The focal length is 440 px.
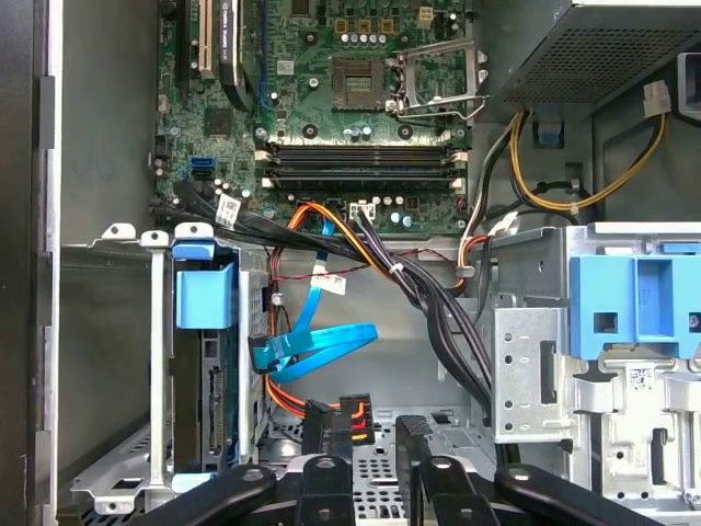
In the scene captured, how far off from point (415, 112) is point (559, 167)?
0.127 meters

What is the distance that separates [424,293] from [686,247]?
0.136m

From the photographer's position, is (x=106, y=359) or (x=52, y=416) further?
(x=106, y=359)

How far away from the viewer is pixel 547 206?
0.992 feet

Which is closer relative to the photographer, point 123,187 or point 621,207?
point 123,187

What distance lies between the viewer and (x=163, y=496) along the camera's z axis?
7.68 inches

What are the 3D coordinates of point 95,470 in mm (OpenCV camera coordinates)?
(-125, 100, 213)

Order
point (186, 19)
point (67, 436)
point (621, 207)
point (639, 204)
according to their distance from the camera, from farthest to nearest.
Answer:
point (186, 19), point (621, 207), point (639, 204), point (67, 436)

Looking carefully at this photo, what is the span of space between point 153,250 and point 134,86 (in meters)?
0.166

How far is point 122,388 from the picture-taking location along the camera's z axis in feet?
0.926

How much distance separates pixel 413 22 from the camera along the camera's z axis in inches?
13.55

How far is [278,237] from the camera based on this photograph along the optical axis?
275 millimetres

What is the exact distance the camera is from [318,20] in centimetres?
34.3

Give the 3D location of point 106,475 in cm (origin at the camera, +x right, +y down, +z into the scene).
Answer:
(-11.7, 10.1, 20.9)

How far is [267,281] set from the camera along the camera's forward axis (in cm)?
27.2

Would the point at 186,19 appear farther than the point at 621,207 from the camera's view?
Yes

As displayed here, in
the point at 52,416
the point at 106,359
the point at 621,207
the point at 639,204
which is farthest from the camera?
the point at 621,207

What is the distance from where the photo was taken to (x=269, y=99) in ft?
1.109

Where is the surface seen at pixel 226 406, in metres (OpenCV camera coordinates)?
(-0.058, 0.065, 0.205)

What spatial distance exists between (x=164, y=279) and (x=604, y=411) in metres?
0.206

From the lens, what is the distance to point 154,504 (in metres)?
0.197

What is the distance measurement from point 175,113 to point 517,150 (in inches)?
10.32

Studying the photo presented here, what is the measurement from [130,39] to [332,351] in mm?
250
